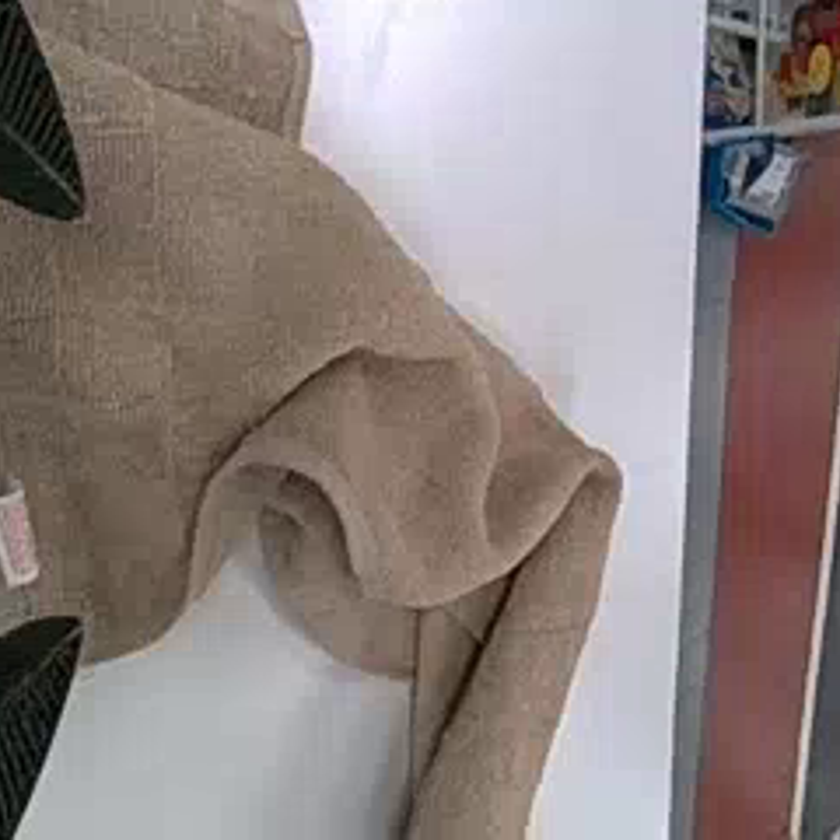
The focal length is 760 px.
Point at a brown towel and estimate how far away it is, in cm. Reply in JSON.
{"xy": [204, 362], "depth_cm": 24.9}
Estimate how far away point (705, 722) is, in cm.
248.4
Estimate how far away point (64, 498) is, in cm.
24.3
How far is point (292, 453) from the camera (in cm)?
24.0
